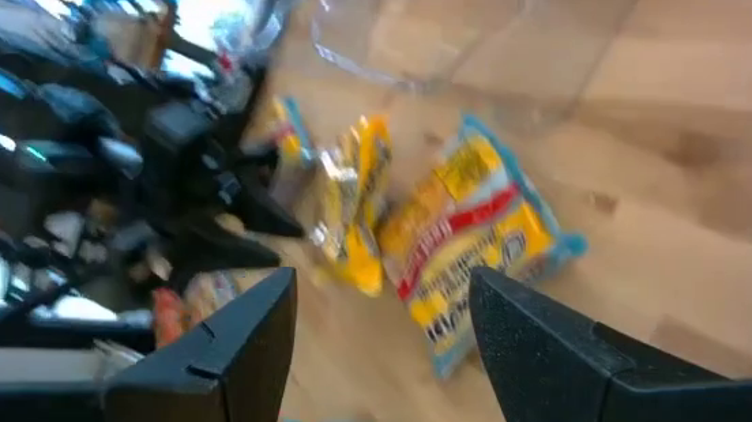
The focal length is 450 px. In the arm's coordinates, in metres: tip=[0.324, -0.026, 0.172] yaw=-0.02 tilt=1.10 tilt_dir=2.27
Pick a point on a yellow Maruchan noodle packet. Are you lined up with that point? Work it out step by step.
Yellow Maruchan noodle packet: at (356, 162)
Going straight down, the gripper lands at: (671, 339)
Offset right in the picture: about -0.163 m
Offset up in the picture: about 0.145 m
Picture right, in the arm's axes = (cos(yaw), sin(yaw)) = (cos(-0.02), sin(-0.02)) = (1.000, -0.020)
Picture up, in the arm's axes = (-sin(yaw), cos(yaw)) = (0.020, 1.000)
Move = offset right * picture right + offset up * picture up = -0.163 * (1.000, -0.020) + 0.145 * (0.020, 1.000) = (-0.160, 0.148) m
Goal = tip + move = (0.324, -0.026) + (-0.160, 0.148) = (0.164, 0.122) m
Length of the move = sqrt((-0.160)^2 + 0.148^2) = 0.218 m
Lined up (within 0.02 m)? 0.218 >= 0.02, so no
